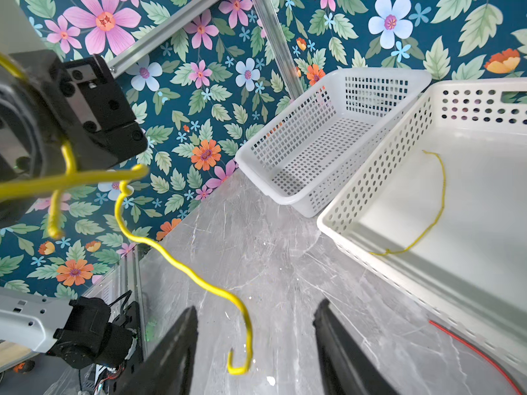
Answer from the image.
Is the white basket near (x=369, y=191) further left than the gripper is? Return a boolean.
false
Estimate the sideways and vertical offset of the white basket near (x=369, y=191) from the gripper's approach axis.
right 20 cm and down 8 cm
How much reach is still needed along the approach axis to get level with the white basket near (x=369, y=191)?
28 cm
